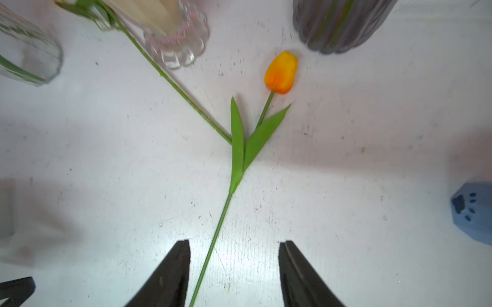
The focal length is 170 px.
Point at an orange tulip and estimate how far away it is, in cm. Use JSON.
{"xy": [281, 73], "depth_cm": 20.0}
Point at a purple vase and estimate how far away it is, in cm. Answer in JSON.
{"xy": [338, 24], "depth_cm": 17.9}
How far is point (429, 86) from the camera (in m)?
0.207
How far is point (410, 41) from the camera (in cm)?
21.2
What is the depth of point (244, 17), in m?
0.240
